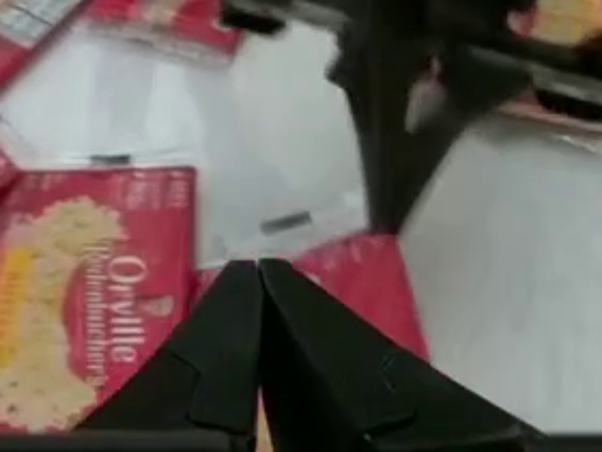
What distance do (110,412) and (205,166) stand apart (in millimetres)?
317

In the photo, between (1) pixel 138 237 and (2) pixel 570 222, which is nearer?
(1) pixel 138 237

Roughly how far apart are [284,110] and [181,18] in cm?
9.5

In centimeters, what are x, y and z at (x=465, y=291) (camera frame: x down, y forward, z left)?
(3.0, 34.0, -7.4)

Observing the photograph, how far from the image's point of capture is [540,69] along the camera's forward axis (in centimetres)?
28.8

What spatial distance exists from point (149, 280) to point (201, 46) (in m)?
0.17

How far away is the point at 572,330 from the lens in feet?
1.09

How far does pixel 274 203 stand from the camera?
36.2 centimetres

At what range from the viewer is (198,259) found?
1.109ft

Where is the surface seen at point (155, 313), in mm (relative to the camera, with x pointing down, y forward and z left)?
(38, 302, 64)

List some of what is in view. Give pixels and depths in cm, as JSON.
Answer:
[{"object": "flat bags", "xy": [74, 315], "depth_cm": 30.0}]

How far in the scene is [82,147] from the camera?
37.4cm

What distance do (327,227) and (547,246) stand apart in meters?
0.10

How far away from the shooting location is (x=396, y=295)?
30.1 centimetres

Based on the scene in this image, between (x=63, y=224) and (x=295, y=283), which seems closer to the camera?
(x=295, y=283)

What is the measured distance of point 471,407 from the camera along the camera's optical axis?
0.220 feet

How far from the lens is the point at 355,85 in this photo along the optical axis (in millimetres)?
283

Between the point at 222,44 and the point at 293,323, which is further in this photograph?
the point at 222,44
